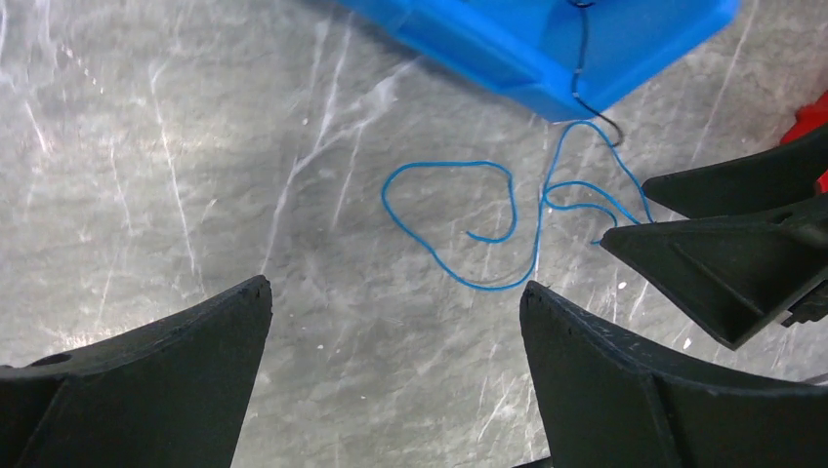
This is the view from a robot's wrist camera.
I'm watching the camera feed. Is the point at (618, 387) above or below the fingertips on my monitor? In the image, the point at (618, 387) is below the fingertips.
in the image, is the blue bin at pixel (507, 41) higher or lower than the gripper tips In the image, the blue bin at pixel (507, 41) appears higher than the gripper tips.
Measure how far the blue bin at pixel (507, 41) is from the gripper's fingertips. About 125 mm from the blue bin at pixel (507, 41).
